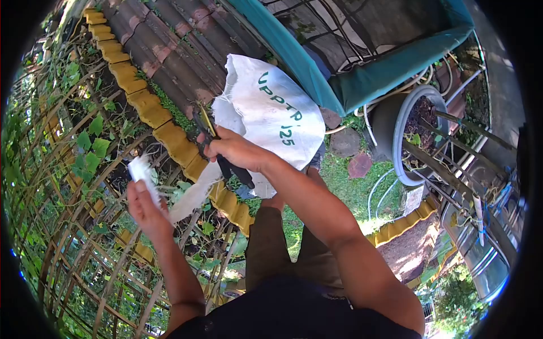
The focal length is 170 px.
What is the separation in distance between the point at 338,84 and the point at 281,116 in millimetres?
282

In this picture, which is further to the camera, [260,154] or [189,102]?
[189,102]

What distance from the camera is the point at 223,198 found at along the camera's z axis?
1193 millimetres

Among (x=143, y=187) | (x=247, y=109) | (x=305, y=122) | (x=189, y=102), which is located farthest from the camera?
(x=189, y=102)

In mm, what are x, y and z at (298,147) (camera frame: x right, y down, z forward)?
(116, -65, 602)

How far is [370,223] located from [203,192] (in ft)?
5.325

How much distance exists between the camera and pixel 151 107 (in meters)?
0.852

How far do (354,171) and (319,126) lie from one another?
2.006 feet

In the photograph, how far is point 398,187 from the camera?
1160 mm

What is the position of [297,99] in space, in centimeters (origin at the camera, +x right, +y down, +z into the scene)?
(11.2, -22.9, 56.0)

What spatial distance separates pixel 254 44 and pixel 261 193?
0.747 meters

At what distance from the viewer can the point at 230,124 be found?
1.656 feet

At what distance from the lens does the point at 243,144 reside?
301 millimetres

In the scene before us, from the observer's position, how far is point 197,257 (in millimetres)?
858

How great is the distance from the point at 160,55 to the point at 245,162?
0.969 meters

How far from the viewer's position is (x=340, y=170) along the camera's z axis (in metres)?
1.139

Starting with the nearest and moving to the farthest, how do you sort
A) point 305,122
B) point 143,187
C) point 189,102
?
1. point 143,187
2. point 305,122
3. point 189,102

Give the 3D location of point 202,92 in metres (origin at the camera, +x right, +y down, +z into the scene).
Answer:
(-0.363, -0.422, 0.886)

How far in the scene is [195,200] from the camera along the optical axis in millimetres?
364

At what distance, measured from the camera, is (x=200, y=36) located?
0.707 m

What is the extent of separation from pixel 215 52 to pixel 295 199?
2.872 ft
